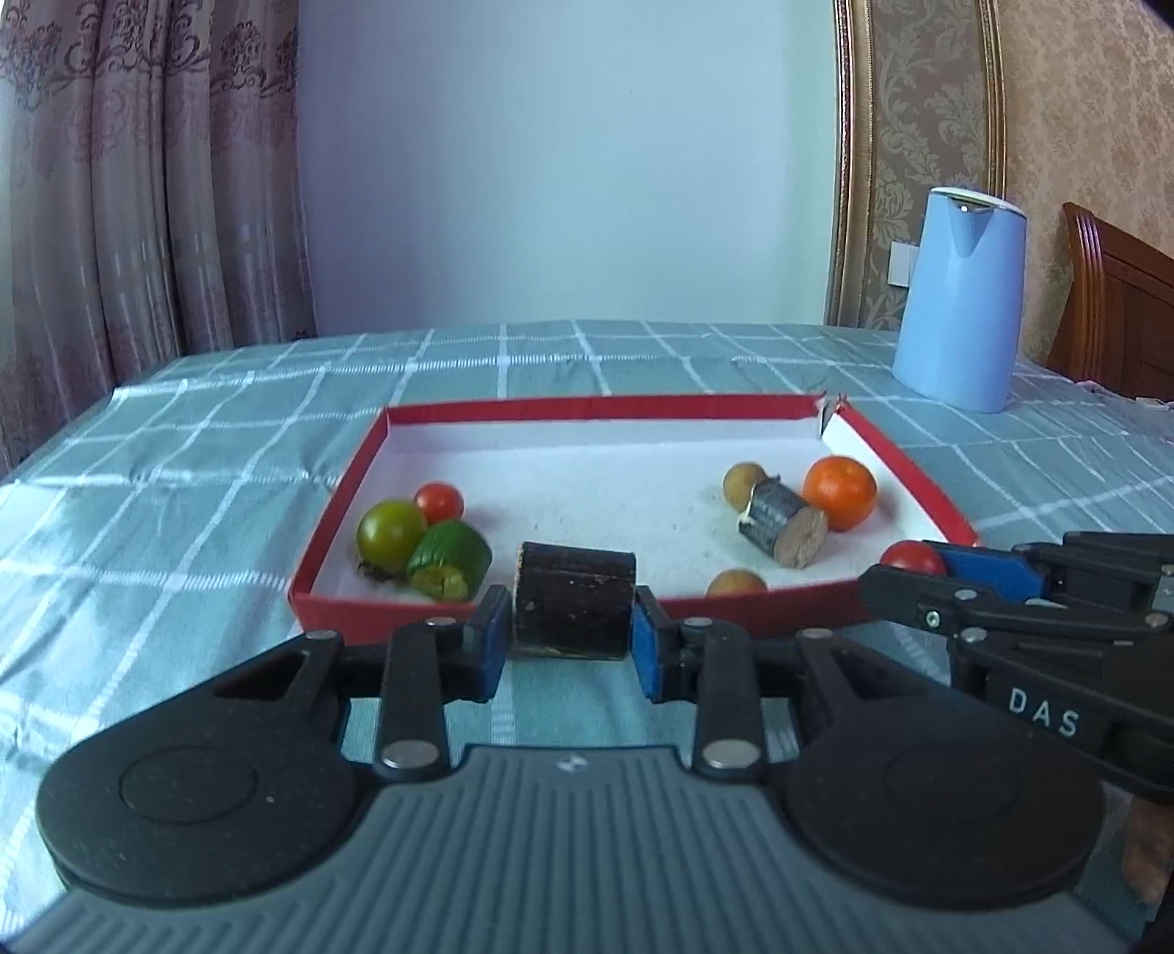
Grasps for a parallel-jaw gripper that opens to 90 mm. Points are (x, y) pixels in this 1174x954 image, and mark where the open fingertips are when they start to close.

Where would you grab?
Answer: [[721, 523], [839, 553]]

